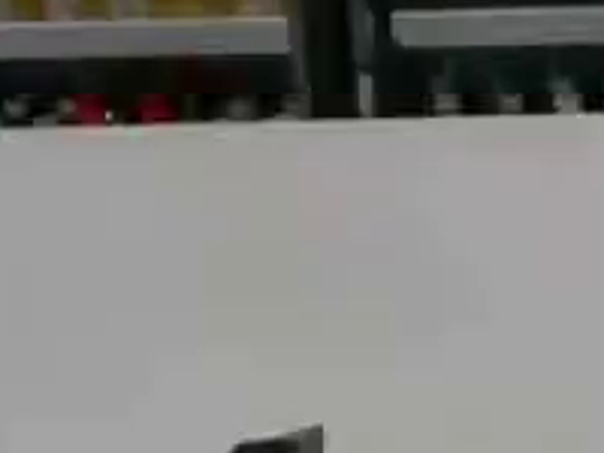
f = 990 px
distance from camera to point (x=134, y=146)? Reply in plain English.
The depth of point (x=134, y=146) is 0.603m.
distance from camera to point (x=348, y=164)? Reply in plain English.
The depth of point (x=348, y=164) is 0.551m.
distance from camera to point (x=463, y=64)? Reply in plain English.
The depth of point (x=463, y=64) is 1.227m.
